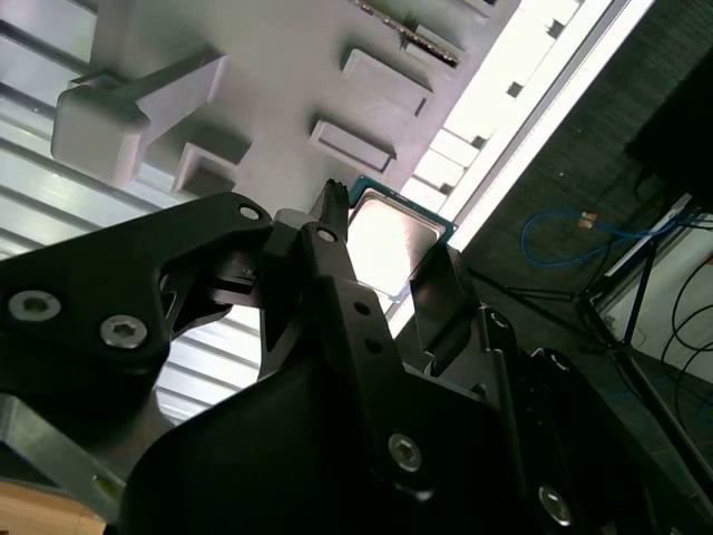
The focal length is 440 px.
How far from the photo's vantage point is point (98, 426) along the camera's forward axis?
0.208ft

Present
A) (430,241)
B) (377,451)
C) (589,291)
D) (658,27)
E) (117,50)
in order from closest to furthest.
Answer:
(377,451), (430,241), (117,50), (658,27), (589,291)

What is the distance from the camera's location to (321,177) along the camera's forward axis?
0.315 metres

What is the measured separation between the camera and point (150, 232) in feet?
0.289

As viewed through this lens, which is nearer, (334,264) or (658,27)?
(334,264)

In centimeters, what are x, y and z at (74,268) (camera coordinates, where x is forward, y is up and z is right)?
(7.2, -0.1, -4.6)

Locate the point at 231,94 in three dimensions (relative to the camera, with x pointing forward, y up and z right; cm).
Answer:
(28.5, 11.0, -8.0)

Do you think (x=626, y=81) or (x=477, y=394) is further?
(x=626, y=81)

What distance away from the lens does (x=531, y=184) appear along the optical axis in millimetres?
1224

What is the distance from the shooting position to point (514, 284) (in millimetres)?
1413

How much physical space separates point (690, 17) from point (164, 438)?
134.9cm

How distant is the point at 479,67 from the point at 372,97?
0.226ft

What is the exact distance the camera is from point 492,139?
0.305 metres

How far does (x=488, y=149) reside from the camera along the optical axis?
30.9 cm

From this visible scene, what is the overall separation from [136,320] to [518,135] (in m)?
0.294

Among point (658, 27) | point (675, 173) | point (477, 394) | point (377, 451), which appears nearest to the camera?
point (377, 451)

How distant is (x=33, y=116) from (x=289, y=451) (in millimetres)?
345

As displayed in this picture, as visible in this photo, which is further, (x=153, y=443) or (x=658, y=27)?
(x=658, y=27)

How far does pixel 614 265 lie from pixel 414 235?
1121 mm

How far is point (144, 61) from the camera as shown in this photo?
0.902 ft

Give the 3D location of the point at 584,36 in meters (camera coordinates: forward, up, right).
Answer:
(0.270, 0.141, 0.142)

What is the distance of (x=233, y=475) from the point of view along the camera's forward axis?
5.8 cm

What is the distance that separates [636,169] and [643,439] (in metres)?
1.269
